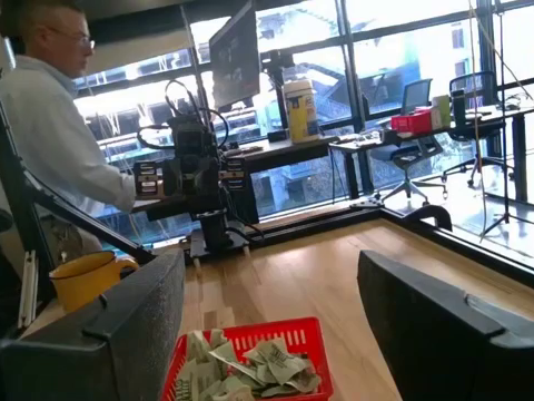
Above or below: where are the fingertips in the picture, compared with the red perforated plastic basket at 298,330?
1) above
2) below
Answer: 1
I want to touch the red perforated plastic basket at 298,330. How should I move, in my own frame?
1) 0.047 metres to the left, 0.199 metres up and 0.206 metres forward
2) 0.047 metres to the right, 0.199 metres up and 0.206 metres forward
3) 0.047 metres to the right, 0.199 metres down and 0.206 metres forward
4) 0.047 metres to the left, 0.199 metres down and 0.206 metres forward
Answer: 3
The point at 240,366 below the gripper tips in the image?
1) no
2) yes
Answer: 2
